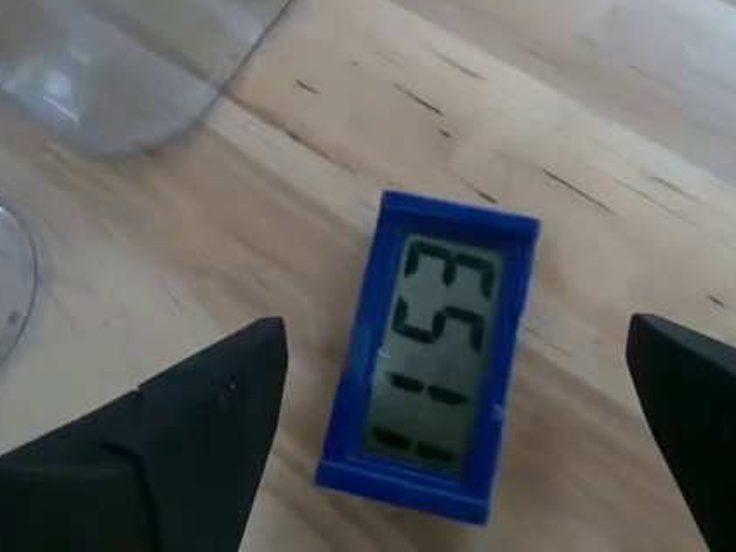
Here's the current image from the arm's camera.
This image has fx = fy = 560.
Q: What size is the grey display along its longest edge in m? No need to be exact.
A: About 0.05 m
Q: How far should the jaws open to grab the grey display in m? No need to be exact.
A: About 0.02 m
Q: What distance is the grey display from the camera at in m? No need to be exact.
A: About 0.12 m
